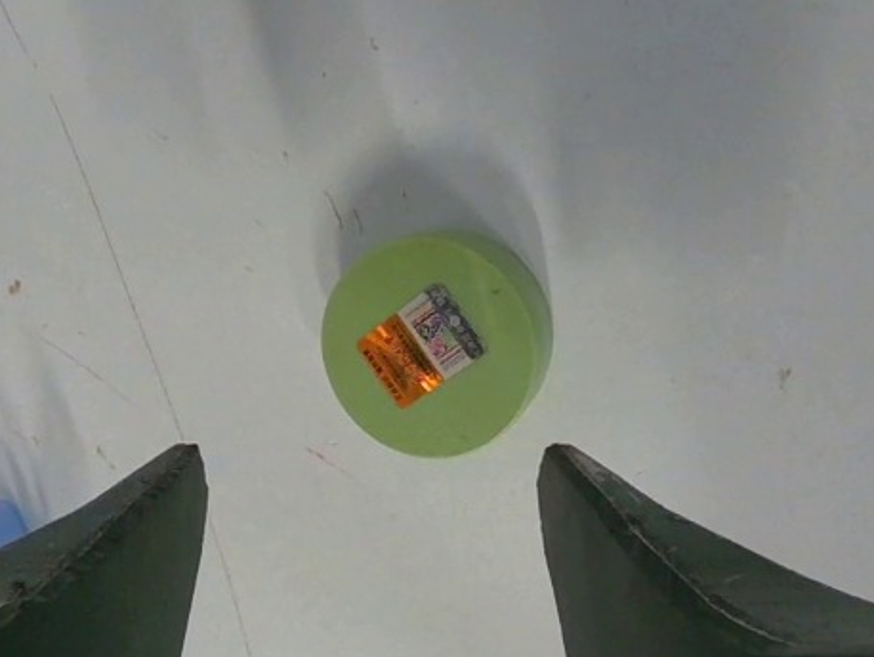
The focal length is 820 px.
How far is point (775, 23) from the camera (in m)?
0.153
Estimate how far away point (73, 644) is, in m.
0.084
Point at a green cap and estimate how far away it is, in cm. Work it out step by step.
Position in the image: (436, 342)
Edge pixels: (356, 421), (518, 259)
Size in the image = sqrt((518 - 356)**2 + (421 - 259)**2) = 229 px
True size ~ 5.0 cm
Depth = focal length * true size / size in the image = 820 * 5.0 / 229 = 17.9 cm
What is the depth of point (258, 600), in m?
0.233
